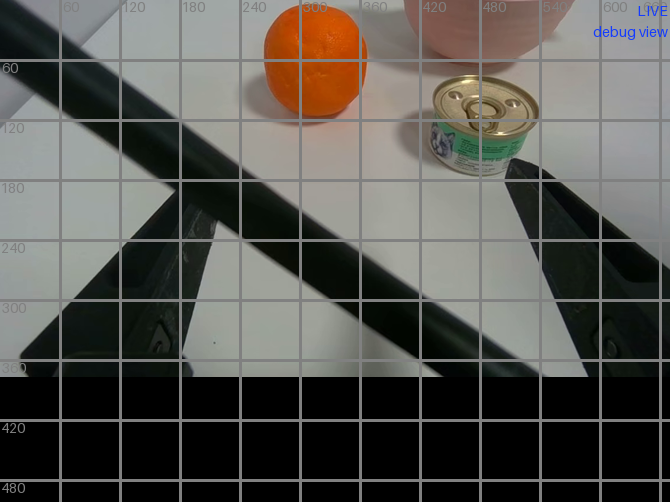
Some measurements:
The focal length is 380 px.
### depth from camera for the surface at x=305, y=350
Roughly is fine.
About 17 cm.

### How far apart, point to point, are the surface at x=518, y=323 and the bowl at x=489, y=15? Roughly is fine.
About 21 cm.

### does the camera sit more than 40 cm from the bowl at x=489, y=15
Nope.

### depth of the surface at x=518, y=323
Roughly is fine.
About 18 cm.

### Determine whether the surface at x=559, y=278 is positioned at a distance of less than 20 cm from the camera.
Yep.

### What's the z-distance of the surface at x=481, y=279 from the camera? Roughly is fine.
About 19 cm.

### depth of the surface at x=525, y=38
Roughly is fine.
About 29 cm.

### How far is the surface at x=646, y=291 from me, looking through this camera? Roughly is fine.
About 7 cm.

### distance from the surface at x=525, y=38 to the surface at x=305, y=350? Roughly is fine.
About 27 cm.

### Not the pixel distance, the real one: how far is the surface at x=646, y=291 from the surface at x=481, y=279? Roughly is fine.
About 13 cm.

